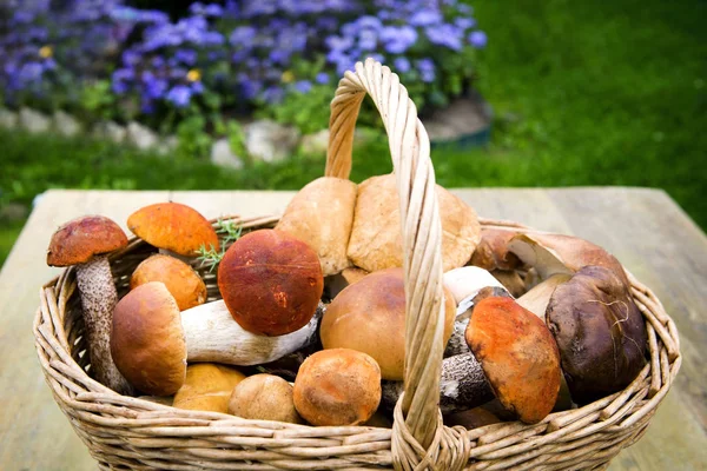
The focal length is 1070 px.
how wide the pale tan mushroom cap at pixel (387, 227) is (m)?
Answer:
Approximately 0.101 metres.
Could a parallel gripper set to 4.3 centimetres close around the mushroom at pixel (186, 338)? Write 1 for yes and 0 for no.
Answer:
0
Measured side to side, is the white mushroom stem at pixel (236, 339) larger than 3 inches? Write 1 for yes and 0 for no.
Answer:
0
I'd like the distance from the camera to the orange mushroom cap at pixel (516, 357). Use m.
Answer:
Approximately 0.680 metres.
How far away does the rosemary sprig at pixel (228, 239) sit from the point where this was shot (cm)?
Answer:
Approximately 90.3 centimetres.
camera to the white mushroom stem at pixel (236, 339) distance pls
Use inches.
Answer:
Approximately 30.3 inches.
